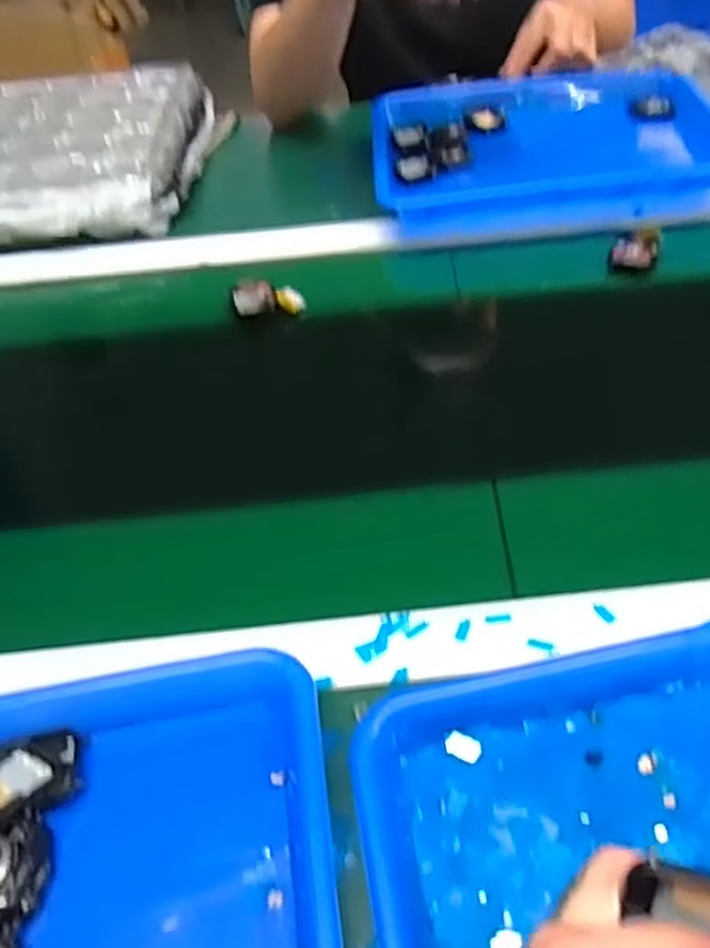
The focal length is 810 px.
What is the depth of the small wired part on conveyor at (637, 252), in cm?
68.1
